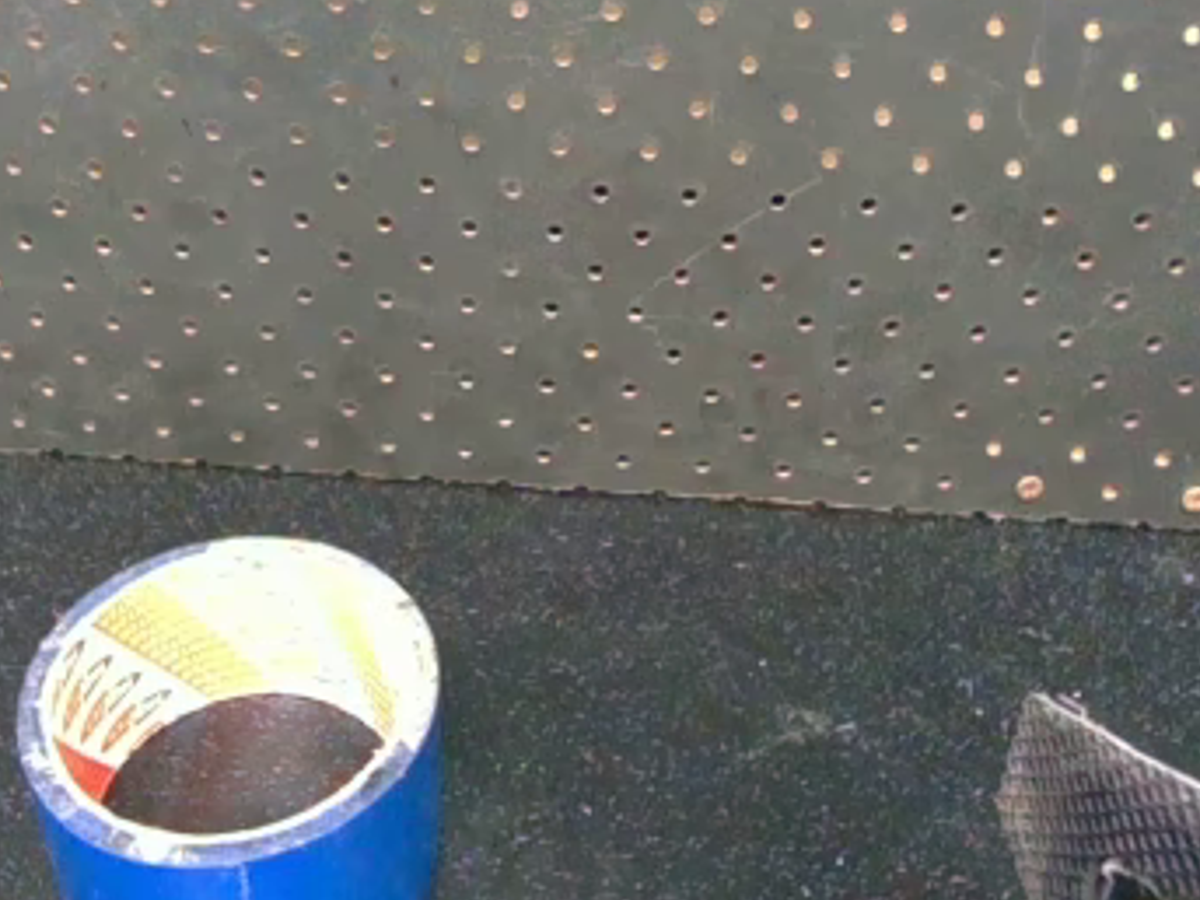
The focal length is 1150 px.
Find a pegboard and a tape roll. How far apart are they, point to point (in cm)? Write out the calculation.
Pegboard: pixel (823, 113), depth: about 31.9 cm
Tape roll: pixel (232, 677), depth: about 29.8 cm
Offset in the image plane: about 22.0 cm
Depth offset = 31.9 - 29.8 = 2.1 cm
Distance = sqrt(offset in the image plane^2 + depth offset^2) = sqrt(22.0^2 + 2.1^2) = 22.1 cm
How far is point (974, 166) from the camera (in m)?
0.320
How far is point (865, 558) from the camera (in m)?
0.354
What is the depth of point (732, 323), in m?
0.351
